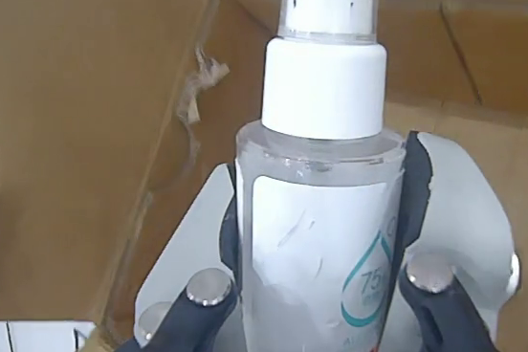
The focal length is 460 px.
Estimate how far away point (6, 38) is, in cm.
22.1
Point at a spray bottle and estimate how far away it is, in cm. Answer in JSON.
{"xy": [320, 170], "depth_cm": 9.9}
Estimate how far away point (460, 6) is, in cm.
21.7
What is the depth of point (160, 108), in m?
0.285
